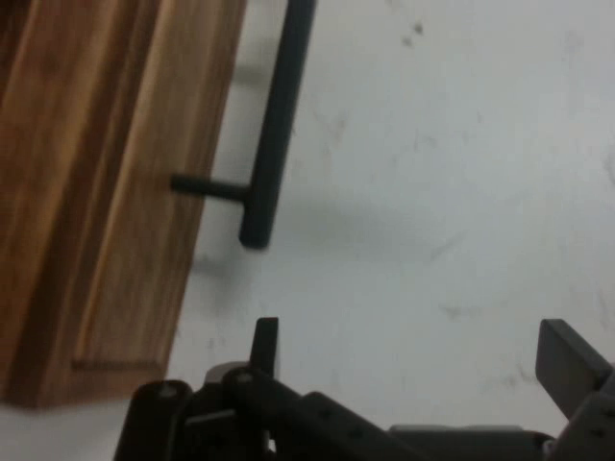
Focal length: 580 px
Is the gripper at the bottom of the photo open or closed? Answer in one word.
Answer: Open
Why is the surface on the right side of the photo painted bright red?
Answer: It isn't red; it's whitish with marks.
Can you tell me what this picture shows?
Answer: A black robot gripper is near a brown wooden panel with a black bar handle, against a pale, scuffed surface.
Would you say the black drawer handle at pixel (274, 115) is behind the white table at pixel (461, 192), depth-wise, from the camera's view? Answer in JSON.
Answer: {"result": false}
